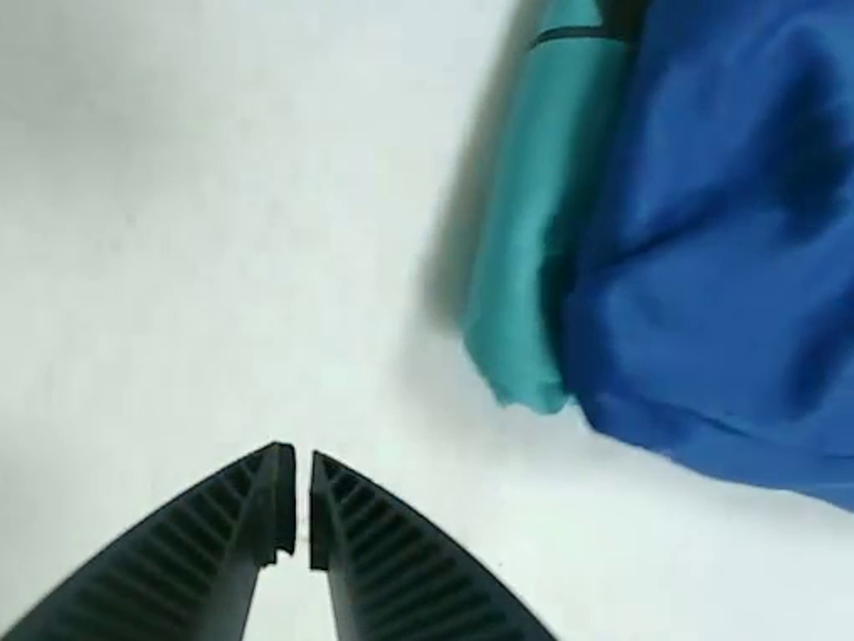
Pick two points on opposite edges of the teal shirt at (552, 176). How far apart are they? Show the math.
Real size ≈ 2.5 cm
Endpoints: (496, 165), (595, 185)
Size in the image = √((595 - 496)² + (185 - 165)²) = 101 px
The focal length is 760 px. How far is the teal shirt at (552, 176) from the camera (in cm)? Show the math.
Depth = focal length · real size / size in the image = 760 · 2.5 / 101 = 18.8 cm
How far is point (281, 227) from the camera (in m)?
0.202
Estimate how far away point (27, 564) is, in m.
0.216
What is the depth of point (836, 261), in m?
0.162
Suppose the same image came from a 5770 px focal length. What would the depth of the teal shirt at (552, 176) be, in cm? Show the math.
Depth = focal length · real size / size in the image = 5770 · 2.5 / 101 = 142.8 cm
